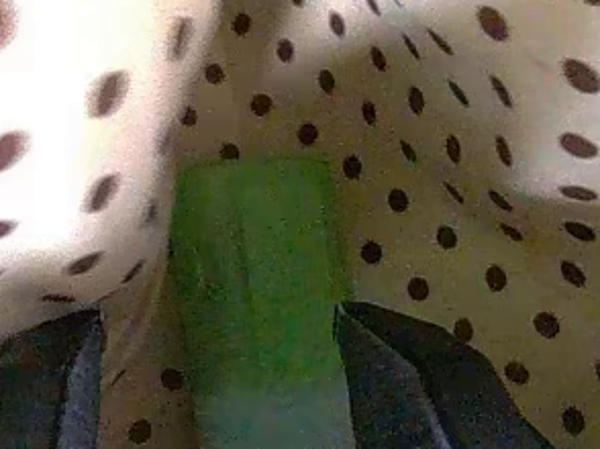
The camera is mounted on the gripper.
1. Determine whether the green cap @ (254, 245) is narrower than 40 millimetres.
yes
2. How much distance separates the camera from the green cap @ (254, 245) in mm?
119
